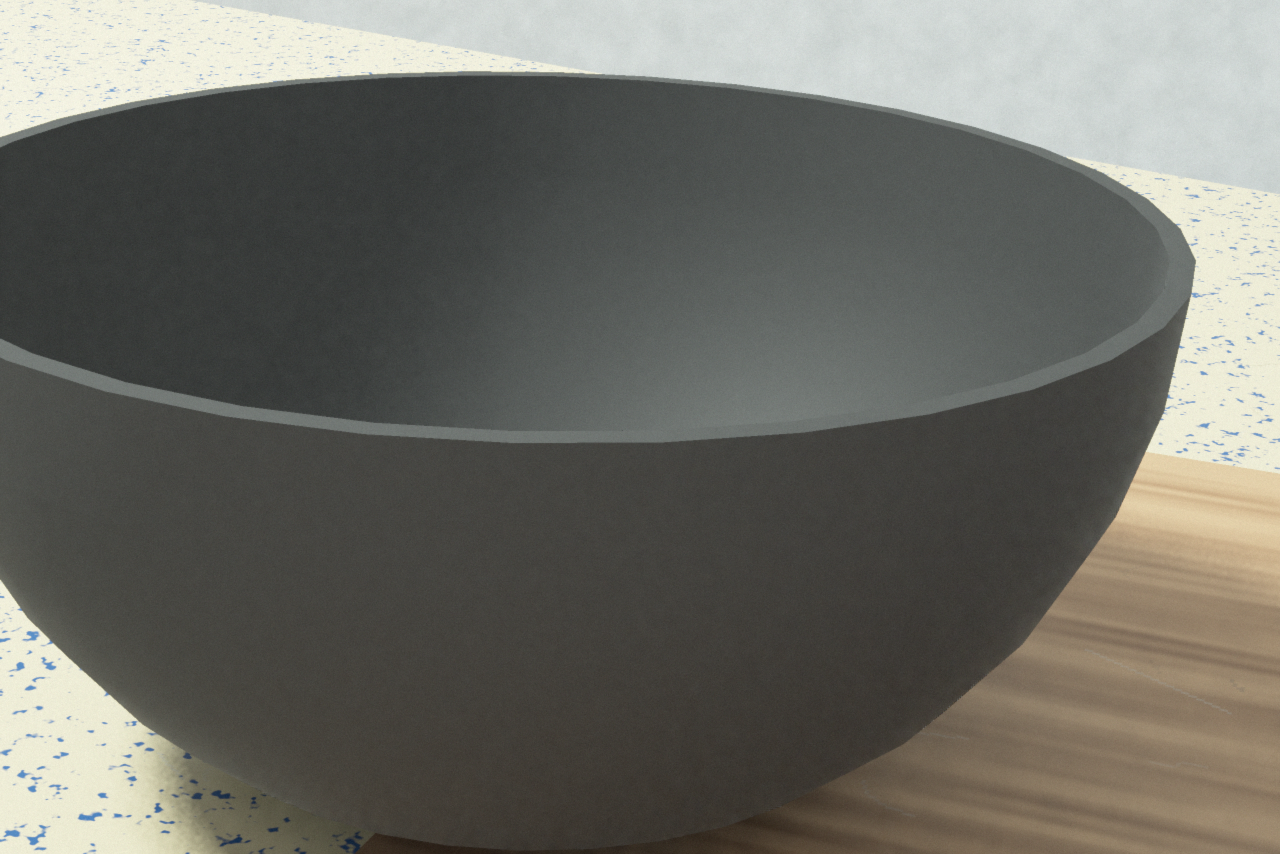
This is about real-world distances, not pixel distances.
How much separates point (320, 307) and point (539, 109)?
45 mm

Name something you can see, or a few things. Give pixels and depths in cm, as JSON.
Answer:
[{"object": "bowl", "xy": [558, 557], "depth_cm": 21.7}]

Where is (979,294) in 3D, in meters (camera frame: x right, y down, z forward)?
(0.048, -0.019, 0.328)

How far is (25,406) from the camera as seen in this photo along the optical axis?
229 millimetres

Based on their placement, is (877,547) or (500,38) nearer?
(877,547)

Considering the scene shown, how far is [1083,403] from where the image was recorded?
9.36 inches

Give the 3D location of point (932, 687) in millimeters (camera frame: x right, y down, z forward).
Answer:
(31, 28, 251)

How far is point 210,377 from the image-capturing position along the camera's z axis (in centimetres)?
33.7

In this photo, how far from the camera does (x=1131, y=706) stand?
12.48 inches

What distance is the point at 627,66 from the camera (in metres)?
3.927

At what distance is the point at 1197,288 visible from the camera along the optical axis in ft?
1.637

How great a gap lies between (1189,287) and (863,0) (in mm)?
3601

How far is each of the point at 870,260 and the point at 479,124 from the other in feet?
0.208

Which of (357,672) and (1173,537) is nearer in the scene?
(357,672)

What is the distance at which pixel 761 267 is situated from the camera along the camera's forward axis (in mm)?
353

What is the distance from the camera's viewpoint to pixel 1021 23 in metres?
3.735

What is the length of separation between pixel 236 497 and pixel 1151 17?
3622mm
